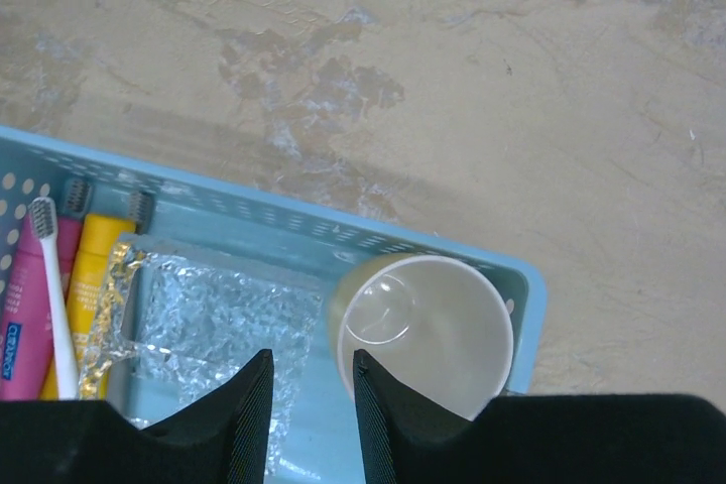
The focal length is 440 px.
Prompt: Tool tip moves 1.8 inches along its heading. Still short of the pink toothpaste afterwards? Yes or no?
Response: yes

Prompt: How far is the pale toothbrush seen at column 43, row 216 from the end of the gripper fingers?
Response: 6.9 inches

Prompt: You're trying to reach the pink toothpaste. Move left or right?
Response: left

